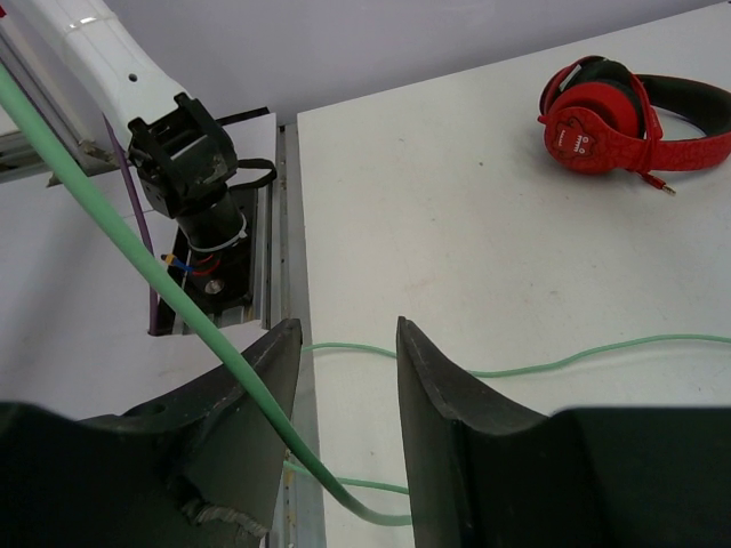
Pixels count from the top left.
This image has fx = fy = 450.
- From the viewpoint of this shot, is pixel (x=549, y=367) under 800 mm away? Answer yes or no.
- yes
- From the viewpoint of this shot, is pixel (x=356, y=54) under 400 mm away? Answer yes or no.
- no
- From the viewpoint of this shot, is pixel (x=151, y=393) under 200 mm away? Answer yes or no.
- no
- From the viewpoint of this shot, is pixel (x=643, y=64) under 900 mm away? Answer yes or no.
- yes
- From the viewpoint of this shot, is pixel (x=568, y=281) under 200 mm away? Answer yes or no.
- no
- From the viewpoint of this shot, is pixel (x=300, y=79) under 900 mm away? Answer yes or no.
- yes
